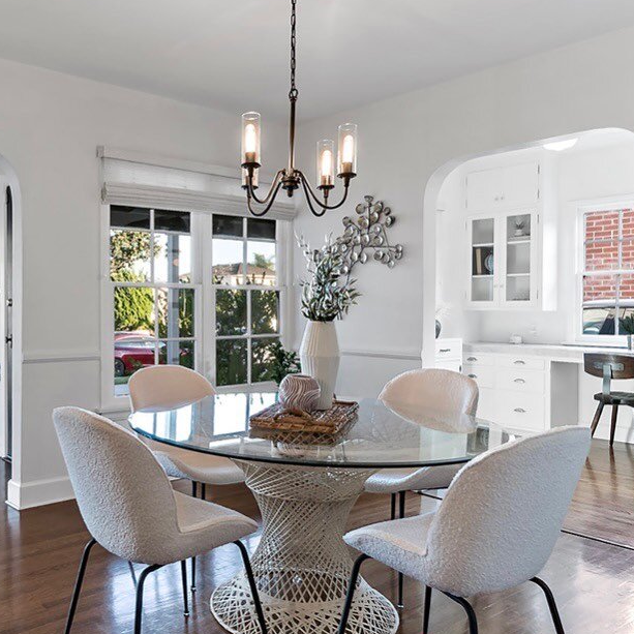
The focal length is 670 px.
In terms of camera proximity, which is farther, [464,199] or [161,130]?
[464,199]

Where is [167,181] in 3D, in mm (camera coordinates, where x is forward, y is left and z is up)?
(4520, 1012, 914)

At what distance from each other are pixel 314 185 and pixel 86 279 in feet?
6.23

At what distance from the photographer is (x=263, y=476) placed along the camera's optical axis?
2.49 meters

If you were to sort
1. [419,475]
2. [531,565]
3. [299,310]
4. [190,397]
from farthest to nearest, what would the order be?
[299,310]
[190,397]
[419,475]
[531,565]

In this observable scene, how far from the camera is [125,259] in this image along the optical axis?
447 centimetres

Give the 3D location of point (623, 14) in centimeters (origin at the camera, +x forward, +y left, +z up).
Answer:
(318, -146, 144)

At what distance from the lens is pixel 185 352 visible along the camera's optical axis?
15.6 ft

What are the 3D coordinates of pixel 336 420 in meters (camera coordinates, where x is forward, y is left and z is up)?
(2.39, -0.07, -0.37)

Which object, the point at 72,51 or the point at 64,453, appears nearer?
the point at 64,453

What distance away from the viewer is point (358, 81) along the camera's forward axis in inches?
163

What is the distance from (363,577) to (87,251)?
2610 millimetres

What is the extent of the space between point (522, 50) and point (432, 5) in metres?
0.82

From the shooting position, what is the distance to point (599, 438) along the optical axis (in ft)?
19.5

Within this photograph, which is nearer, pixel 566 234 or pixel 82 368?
pixel 82 368

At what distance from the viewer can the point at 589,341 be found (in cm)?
626

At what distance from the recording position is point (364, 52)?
3.65 metres

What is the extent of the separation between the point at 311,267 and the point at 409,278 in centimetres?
168

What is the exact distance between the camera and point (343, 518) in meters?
2.64

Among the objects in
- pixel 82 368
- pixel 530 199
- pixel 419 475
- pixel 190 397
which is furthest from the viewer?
pixel 530 199

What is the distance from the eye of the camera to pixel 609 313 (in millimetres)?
6182

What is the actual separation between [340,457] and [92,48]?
9.24 ft

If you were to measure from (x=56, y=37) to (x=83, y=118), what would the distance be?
0.72 meters
